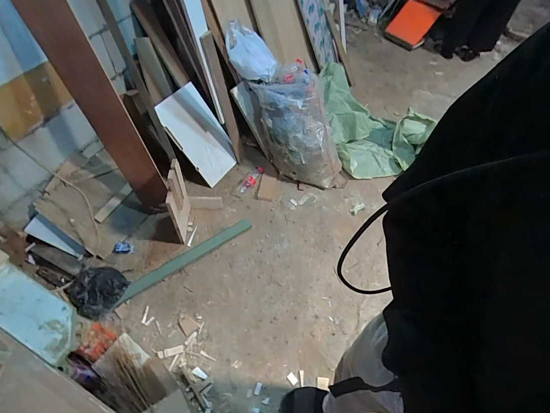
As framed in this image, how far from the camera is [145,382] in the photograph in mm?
1078

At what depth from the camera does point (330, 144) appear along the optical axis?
1712 mm

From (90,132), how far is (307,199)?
118.7 centimetres

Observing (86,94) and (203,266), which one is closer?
(86,94)

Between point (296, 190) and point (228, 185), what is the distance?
0.402 metres

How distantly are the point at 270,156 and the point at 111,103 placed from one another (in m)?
0.868

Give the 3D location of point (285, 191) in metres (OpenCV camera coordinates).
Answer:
(0.060, -0.086, 1.732)

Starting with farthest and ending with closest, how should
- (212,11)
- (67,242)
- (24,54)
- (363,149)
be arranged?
1. (363,149)
2. (212,11)
3. (67,242)
4. (24,54)

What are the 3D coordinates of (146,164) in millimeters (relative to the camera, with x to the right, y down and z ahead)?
(-591, -193, 1354)

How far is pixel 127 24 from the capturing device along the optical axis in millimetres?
1508

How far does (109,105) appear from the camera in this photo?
3.751ft

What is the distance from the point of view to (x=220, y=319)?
4.319 ft

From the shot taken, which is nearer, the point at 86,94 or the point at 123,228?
the point at 86,94

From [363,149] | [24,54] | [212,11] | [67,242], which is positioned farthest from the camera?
[363,149]

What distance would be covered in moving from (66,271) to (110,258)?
0.616 ft

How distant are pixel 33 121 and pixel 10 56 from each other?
27.0cm

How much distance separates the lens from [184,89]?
1598 mm

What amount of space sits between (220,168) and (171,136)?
0.341 meters

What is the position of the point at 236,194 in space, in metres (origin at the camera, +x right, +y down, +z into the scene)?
(-0.222, -0.067, 1.699)

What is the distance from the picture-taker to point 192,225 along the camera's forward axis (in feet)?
5.114

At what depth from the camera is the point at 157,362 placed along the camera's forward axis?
45.94 inches

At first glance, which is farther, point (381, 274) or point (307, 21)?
point (307, 21)

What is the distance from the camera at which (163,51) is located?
159.2 cm
